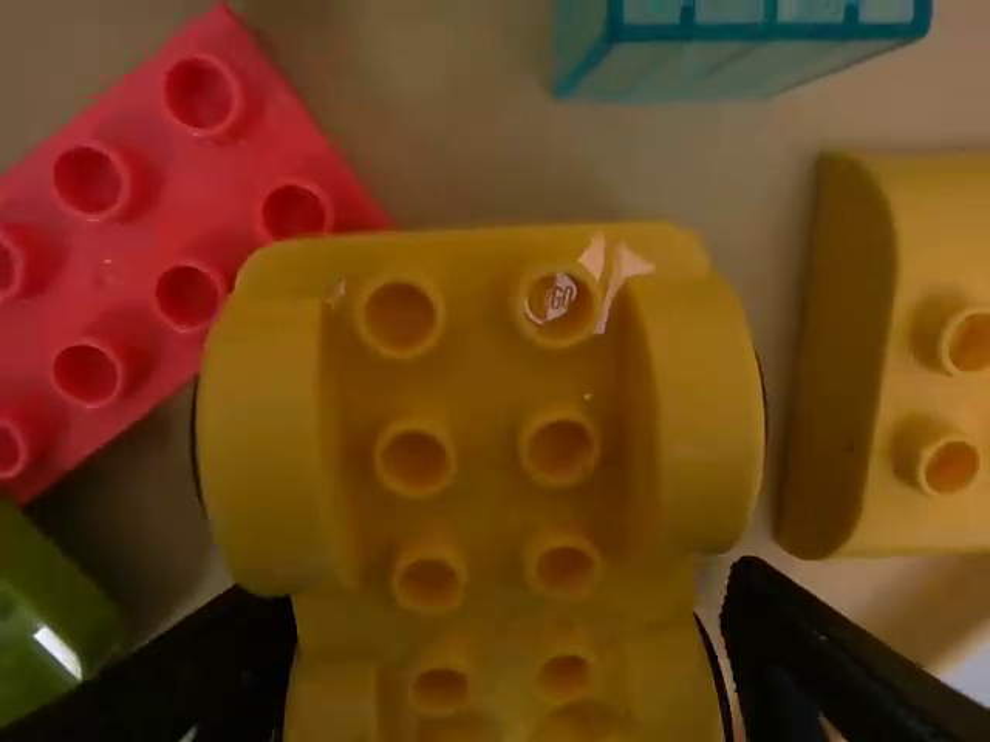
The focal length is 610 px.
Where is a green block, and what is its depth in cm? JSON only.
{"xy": [47, 620], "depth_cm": 7.4}
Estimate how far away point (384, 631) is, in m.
0.072
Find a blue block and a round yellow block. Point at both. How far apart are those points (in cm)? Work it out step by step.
Blue block: at (743, 47), depth ≈ 6.1 cm
Round yellow block: at (913, 279), depth ≈ 7.5 cm
Gap in the image plane ≈ 3.4 cm
Depth gap = 7.5 - 6.1 = 1.4 cm
Straight-line distance = √(gap in the image plane² + depth gap²) = √(3.4² + 1.4²) = 3.7 cm
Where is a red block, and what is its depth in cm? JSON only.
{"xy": [163, 238], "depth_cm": 7.3}
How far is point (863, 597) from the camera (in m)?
0.109
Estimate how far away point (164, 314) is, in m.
0.073
